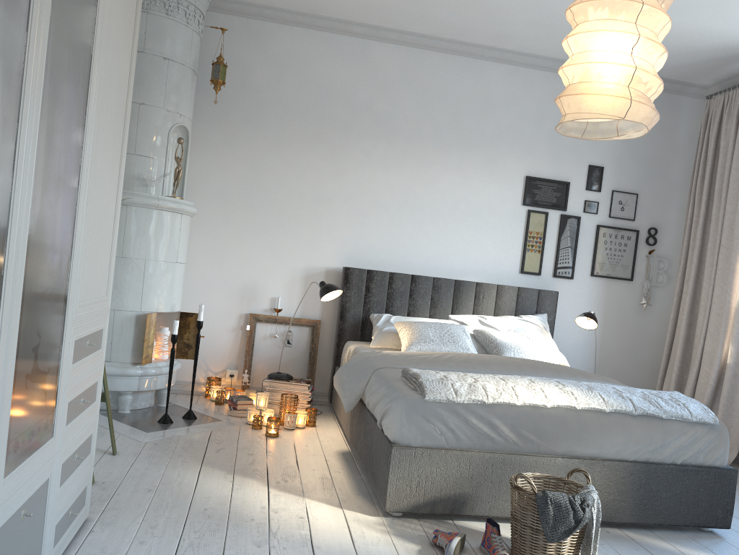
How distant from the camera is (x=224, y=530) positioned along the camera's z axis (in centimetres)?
240

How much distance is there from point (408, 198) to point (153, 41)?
2057mm

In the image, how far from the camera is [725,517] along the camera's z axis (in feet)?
9.68

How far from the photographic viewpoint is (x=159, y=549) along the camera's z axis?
2.19 meters

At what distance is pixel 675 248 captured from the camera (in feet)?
17.3

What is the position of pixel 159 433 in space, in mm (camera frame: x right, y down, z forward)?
(-1165, 803, 3555)

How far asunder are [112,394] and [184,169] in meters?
1.49

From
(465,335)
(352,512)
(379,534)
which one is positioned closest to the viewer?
(379,534)

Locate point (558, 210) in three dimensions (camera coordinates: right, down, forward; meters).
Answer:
(1.50, -0.62, 5.08)

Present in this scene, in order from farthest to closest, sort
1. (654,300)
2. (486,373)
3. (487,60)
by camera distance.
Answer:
(654,300) → (487,60) → (486,373)

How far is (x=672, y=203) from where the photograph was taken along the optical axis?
5.25 m

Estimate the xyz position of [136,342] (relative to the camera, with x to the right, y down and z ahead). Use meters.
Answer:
(-1.42, 0.32, 3.88)

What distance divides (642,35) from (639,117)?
24cm

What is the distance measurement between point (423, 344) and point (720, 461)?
1735mm

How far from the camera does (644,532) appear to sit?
2.89m

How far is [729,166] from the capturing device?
4.59m

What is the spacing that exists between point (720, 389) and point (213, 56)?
428cm

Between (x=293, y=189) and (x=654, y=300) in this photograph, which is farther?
(x=654, y=300)

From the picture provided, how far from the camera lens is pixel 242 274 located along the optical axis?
4696 millimetres

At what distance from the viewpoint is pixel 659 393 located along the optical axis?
10.4ft

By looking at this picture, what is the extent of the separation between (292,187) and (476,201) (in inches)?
56.0

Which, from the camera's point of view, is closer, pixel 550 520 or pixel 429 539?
pixel 550 520
